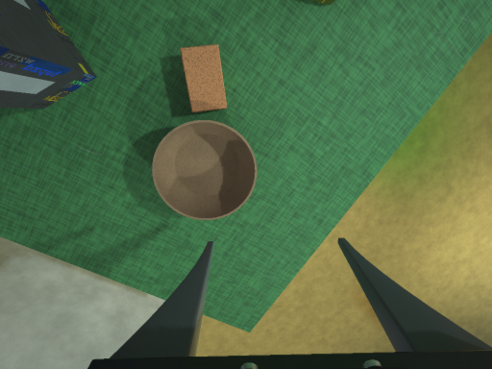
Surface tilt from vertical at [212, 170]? 90 degrees
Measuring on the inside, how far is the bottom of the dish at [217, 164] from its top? 3.0 centimeters
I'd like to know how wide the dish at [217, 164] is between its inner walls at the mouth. 8.9 centimeters
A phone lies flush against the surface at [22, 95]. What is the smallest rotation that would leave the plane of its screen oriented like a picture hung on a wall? 0 degrees
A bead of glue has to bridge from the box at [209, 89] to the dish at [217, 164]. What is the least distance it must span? 0.8 centimeters
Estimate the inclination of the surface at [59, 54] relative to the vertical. 0 degrees
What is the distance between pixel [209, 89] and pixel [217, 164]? 7.2 centimeters
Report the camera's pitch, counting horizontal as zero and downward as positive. 71 degrees
